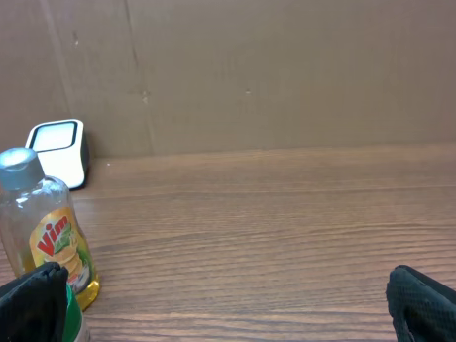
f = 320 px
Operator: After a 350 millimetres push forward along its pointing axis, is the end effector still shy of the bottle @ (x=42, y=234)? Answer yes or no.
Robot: No
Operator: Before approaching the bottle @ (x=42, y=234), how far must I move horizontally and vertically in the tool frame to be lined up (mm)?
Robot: Left 159 millimetres, down 92 millimetres
